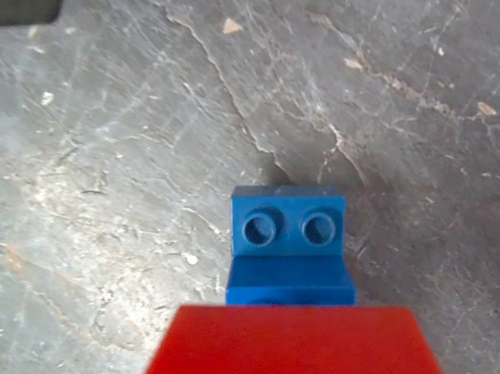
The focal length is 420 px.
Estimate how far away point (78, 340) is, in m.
0.159
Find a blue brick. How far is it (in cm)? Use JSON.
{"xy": [289, 220], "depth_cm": 12.0}
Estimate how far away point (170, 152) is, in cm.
14.7
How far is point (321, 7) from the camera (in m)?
0.138
